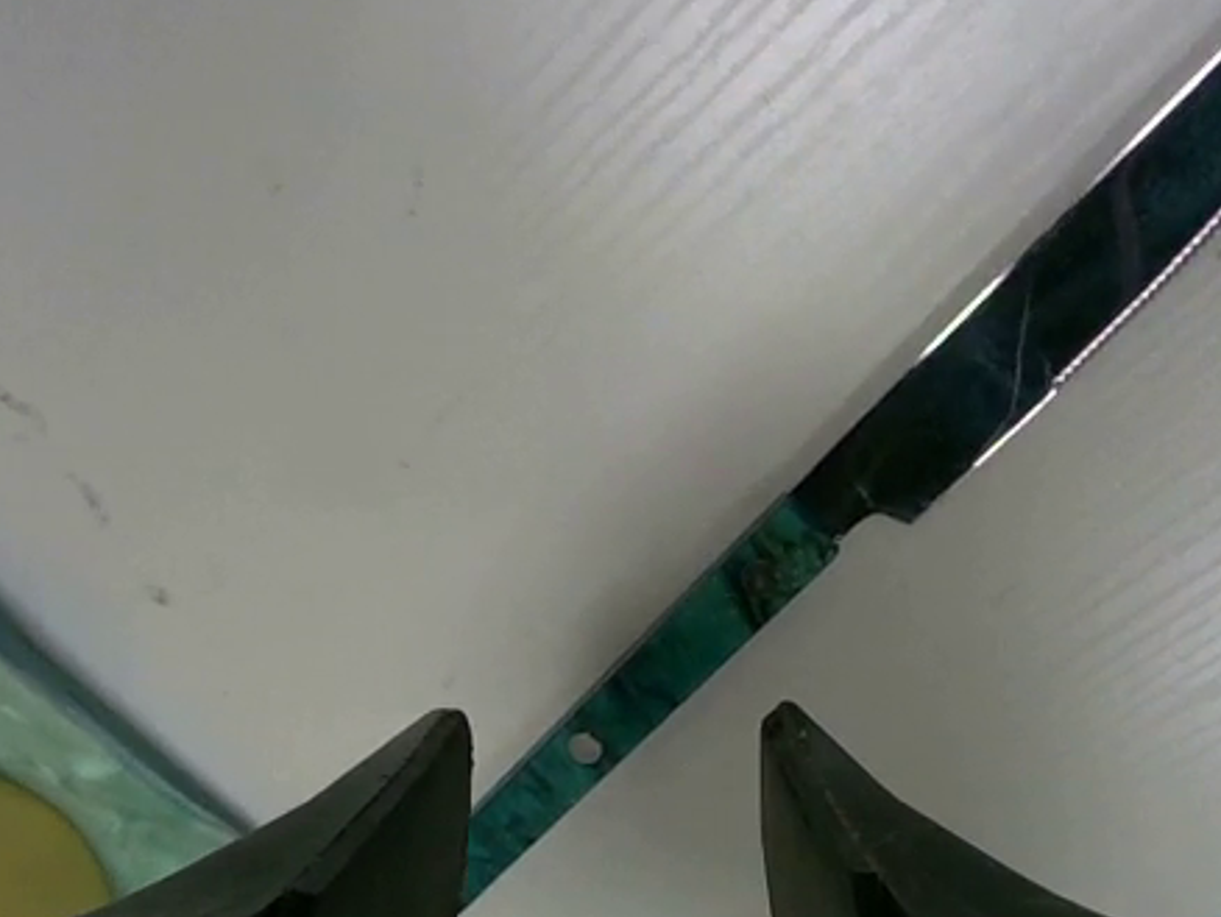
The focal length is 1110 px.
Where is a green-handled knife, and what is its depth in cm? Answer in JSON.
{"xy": [1066, 302], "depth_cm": 15.6}
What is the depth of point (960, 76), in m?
0.15
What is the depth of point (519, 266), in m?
0.17
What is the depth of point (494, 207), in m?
0.17
